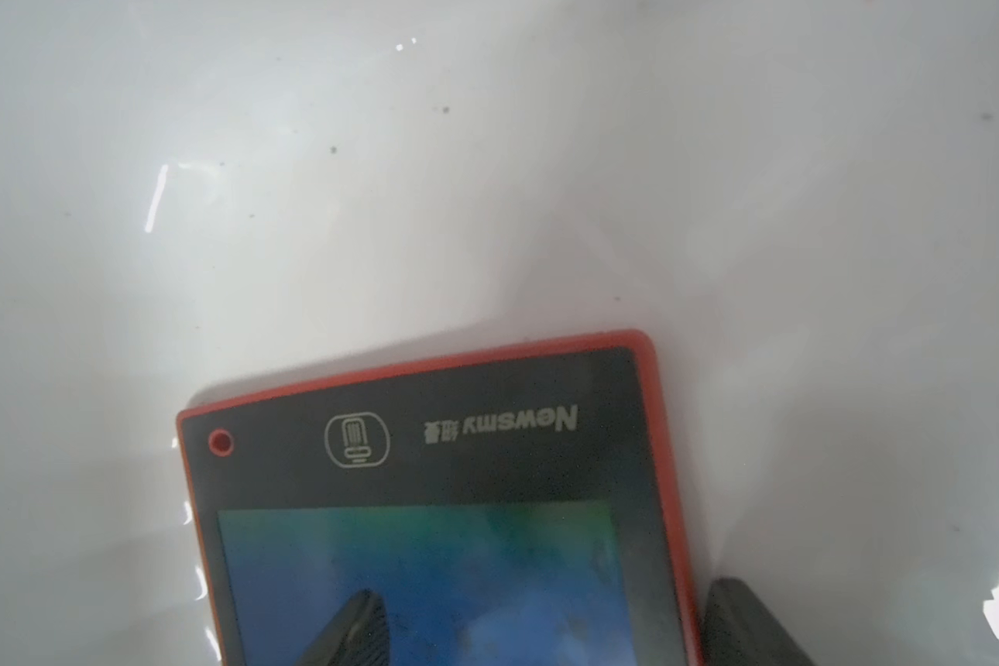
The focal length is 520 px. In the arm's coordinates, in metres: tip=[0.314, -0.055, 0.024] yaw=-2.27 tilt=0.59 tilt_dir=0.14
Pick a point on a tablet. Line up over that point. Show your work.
Tablet: at (468, 484)
Where the gripper would land: (509, 592)
Gap right in the image: about -0.008 m
Gap up in the image: about 0.019 m
Image right, in the arm's axes = (cos(yaw), sin(yaw)) = (cos(-2.27), sin(-2.27)) = (-0.644, -0.765)
Image up, in the arm's axes = (-sin(yaw), cos(yaw)) = (0.765, -0.644)
Move = gap right * image right + gap up * image up = -0.008 * (-0.644, -0.765) + 0.019 * (0.765, -0.644) = (0.020, -0.006) m
New position = tip + move = (0.314, -0.055) + (0.020, -0.006) = (0.334, -0.061) m
Distance to move = sqrt(0.020^2 + (-0.006)^2) = 0.021 m
Lined up before moving (within 0.02 m)? 0.021 >= 0.02, so no
